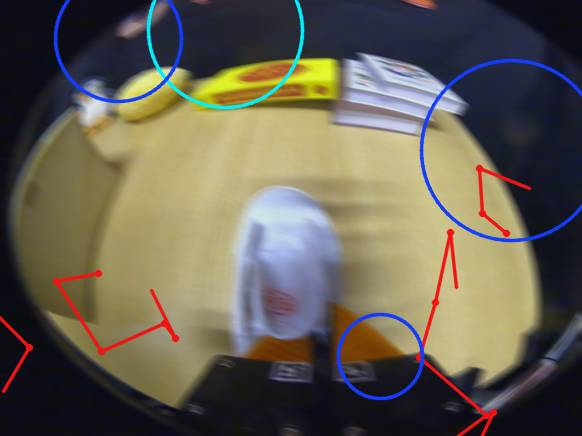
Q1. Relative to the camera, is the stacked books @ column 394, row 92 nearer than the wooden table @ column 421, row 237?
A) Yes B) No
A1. B)

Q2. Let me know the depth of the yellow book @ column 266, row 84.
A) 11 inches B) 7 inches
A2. A)

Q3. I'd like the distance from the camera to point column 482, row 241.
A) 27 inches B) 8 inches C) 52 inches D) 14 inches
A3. B)

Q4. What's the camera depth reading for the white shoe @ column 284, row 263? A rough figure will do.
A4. 6 inches.

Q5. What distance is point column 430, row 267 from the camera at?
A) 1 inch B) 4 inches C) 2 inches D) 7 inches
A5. D)

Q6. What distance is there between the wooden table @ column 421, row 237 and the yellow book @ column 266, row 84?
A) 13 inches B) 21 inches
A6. A)

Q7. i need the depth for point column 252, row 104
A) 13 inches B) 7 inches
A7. A)

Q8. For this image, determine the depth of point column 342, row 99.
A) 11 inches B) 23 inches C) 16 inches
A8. A)

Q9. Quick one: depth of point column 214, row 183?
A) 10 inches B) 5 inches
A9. A)

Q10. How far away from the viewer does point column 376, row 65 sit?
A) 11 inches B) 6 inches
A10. A)

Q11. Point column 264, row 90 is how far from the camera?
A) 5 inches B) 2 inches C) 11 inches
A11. C)

